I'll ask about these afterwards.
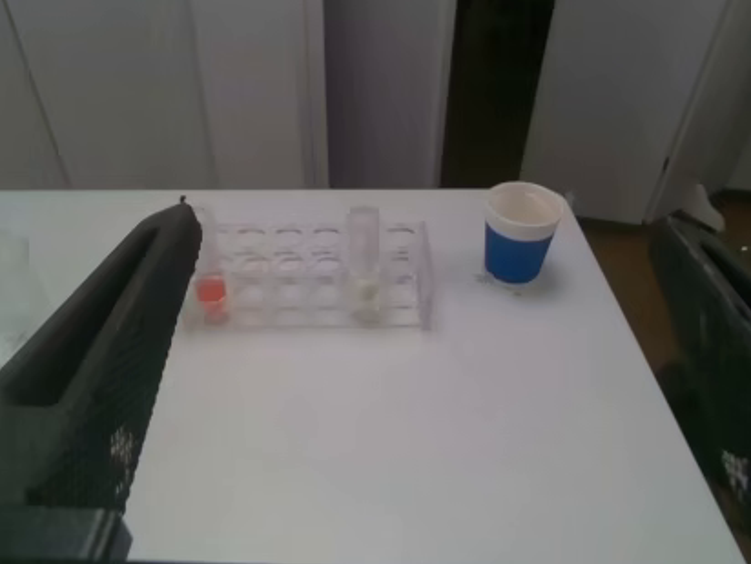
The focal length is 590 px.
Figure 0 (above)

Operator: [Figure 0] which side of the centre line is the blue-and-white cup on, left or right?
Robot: right
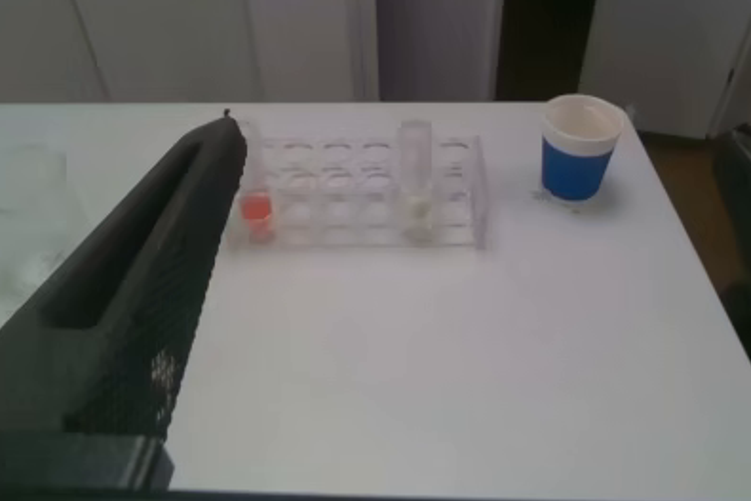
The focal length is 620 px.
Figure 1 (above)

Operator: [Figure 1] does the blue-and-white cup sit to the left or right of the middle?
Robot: right
